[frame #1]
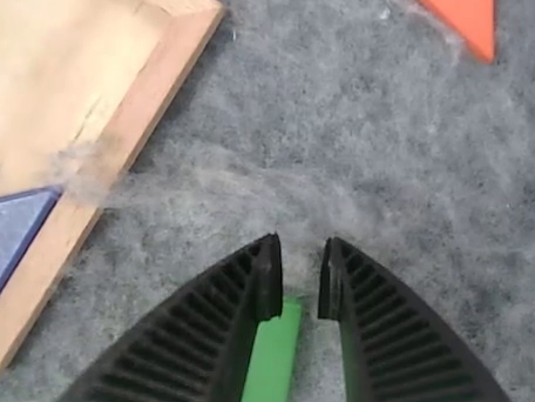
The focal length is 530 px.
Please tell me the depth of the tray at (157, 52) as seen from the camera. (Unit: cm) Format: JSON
{"estimate_cm": 14.5}
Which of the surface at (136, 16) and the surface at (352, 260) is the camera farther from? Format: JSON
{"estimate": "surface at (136, 16)"}
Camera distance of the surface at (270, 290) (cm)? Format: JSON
{"estimate_cm": 12.1}
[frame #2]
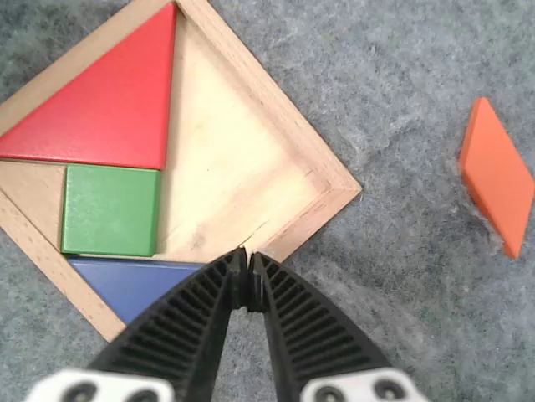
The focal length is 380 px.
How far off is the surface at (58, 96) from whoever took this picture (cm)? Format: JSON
{"estimate_cm": 15.7}
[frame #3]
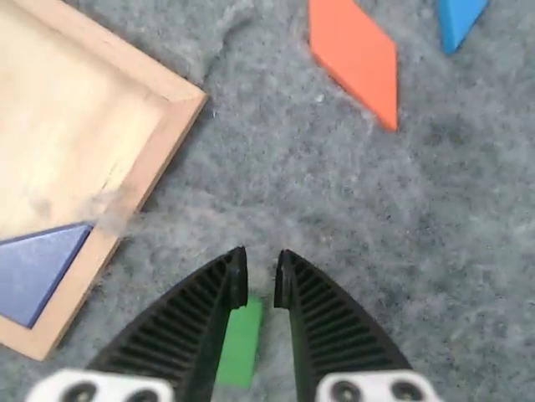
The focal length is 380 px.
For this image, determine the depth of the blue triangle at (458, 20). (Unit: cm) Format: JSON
{"estimate_cm": 16.0}
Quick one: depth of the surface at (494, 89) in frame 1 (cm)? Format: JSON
{"estimate_cm": 15.7}
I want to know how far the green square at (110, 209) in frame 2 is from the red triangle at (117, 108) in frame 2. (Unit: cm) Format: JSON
{"estimate_cm": 4.2}
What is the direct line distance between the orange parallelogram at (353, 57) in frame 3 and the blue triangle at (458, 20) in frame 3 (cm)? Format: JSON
{"estimate_cm": 4.9}
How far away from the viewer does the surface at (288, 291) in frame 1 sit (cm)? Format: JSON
{"estimate_cm": 16.1}
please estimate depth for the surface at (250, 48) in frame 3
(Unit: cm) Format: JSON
{"estimate_cm": 15.7}
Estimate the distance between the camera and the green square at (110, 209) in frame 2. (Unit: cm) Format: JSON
{"estimate_cm": 15.6}
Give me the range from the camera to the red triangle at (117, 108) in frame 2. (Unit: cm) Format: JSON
{"estimate_cm": 15.8}
